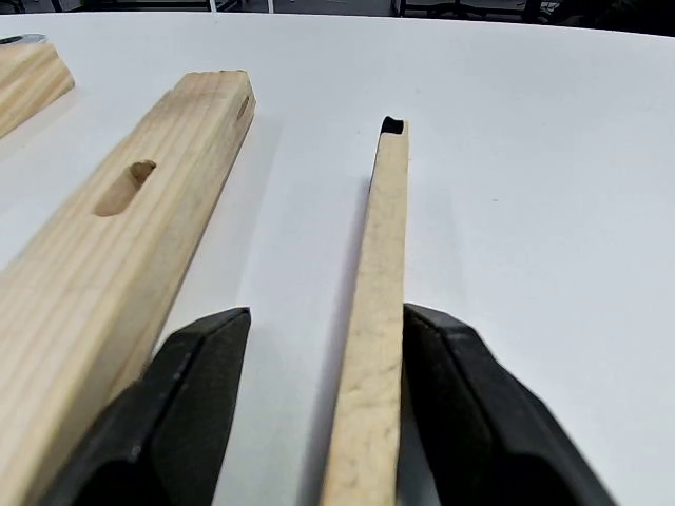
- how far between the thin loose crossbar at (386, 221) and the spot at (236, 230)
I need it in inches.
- 2.7 in.
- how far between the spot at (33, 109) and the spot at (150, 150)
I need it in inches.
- 5.8 in.
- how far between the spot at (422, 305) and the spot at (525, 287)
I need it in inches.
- 1.5 in.
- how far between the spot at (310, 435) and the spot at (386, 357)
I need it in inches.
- 1.3 in.
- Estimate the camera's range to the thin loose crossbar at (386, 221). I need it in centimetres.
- 9.6 cm.
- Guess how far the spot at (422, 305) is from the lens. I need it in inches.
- 4.4 in.
